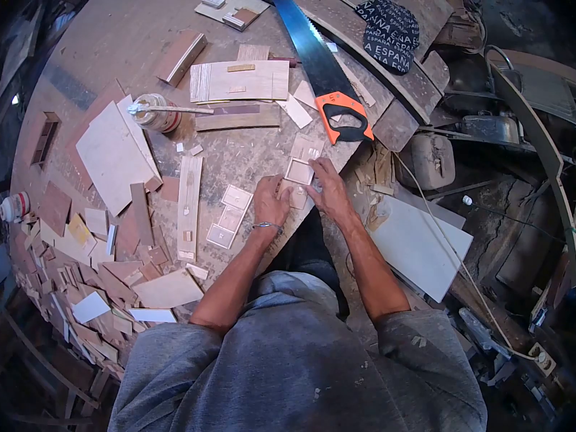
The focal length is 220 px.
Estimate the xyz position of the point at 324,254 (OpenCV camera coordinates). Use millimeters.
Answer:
(128, 134, 765)

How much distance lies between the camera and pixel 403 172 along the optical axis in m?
1.178

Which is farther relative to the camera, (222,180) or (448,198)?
(448,198)

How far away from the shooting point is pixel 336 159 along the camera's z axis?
53.6 cm

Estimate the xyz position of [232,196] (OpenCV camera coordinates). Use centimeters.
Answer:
(-13.1, -4.7, 51.8)

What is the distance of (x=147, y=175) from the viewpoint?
1.506 ft

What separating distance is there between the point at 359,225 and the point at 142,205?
1.719 ft

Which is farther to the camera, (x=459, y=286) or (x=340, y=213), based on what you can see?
(x=459, y=286)

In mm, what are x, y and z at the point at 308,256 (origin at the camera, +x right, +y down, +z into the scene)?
(70, 137, 747)

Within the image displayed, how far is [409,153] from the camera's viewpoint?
1.052 m

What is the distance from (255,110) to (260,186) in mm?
183

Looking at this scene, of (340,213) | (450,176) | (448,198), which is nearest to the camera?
(340,213)

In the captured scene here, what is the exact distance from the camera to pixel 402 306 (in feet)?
1.099

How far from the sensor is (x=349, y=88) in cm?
46.9

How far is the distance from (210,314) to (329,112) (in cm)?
49.0

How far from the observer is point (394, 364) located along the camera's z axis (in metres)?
0.219

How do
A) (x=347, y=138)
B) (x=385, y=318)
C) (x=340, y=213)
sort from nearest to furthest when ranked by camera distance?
(x=385, y=318) → (x=340, y=213) → (x=347, y=138)

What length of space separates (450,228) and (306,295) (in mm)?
772

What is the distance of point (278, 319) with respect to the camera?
323 millimetres

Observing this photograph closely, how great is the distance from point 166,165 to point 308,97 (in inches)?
15.17

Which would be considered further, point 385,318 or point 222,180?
point 222,180

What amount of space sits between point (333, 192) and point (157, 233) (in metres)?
0.457

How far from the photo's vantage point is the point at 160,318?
22.24 inches
